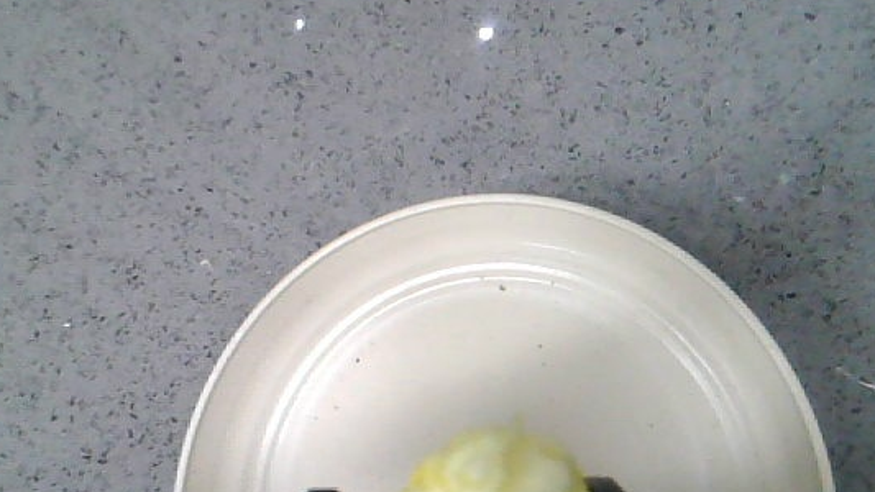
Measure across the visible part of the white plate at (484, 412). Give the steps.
Actual size ~ 18.1 cm
Edges: (200, 399), (816, 429)
Size in the image = sqrt((816 - 200)**2 + (429 - 399)**2) = 617 px
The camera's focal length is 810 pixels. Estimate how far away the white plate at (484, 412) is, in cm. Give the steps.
Depth = focal length * actual size / size in the image = 810 * 18.1 / 617 = 23.8 cm
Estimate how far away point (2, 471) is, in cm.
29.6
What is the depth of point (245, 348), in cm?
25.9
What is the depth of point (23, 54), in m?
0.332
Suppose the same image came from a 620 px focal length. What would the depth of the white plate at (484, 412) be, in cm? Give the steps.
Depth = focal length * actual size / size in the image = 620 * 18.1 / 617 = 18.2 cm
